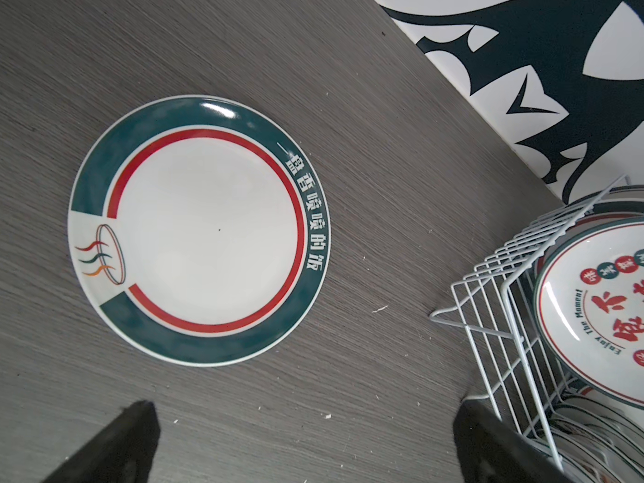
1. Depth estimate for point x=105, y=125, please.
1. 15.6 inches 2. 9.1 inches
2
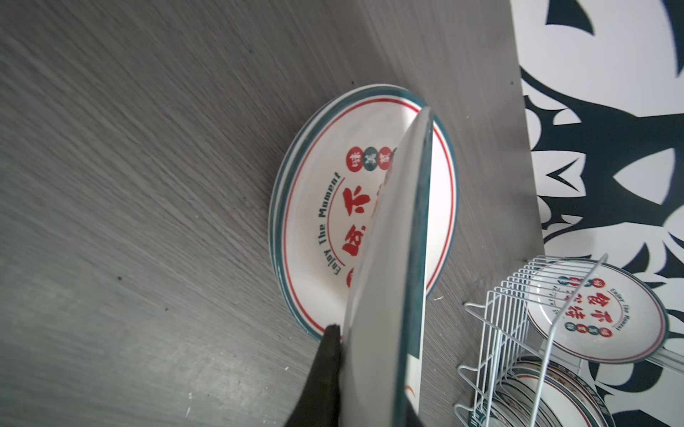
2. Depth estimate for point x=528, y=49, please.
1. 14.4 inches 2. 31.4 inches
1
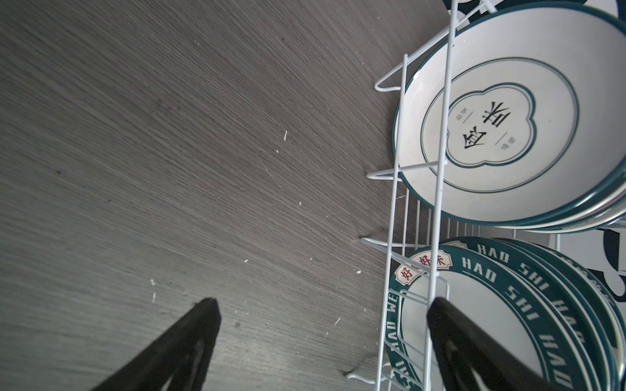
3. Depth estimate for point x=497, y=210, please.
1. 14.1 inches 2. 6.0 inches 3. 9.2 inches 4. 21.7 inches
3
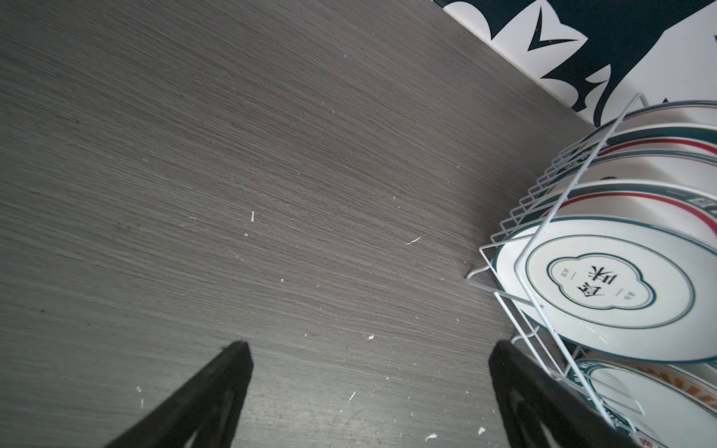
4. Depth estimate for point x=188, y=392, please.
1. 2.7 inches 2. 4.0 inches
1
